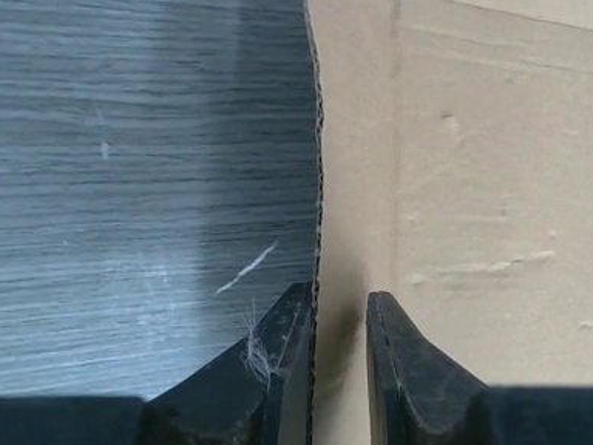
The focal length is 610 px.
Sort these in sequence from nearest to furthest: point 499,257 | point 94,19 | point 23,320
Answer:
point 94,19 < point 23,320 < point 499,257

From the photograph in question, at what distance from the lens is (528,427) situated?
33mm

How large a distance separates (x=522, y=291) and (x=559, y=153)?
0.052 m

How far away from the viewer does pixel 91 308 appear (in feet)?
0.602

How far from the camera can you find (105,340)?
7.42 inches

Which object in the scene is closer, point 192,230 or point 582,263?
point 192,230

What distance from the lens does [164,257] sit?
185 millimetres

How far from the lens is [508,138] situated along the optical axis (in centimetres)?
20.1

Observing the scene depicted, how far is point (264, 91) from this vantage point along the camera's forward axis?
0.178 meters

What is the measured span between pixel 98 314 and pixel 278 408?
0.123 metres

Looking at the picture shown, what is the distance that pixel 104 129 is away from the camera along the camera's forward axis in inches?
6.60

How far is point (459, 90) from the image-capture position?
0.193 m

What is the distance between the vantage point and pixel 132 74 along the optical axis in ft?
0.542

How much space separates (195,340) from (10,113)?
0.086 meters

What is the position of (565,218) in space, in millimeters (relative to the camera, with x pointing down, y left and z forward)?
(-1, -99, 214)

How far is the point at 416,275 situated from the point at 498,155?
5.0 centimetres

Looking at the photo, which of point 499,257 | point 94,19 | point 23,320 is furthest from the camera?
point 499,257

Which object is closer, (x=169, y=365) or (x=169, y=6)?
(x=169, y=6)

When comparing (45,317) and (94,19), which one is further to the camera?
(45,317)

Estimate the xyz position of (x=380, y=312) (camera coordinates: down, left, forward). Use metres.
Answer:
(0.018, -0.017, 0.120)

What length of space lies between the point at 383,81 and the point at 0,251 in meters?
0.120

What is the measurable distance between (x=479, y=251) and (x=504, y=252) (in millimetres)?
10

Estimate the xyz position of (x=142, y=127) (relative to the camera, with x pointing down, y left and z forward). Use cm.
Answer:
(-2.6, 4.2, 17.1)
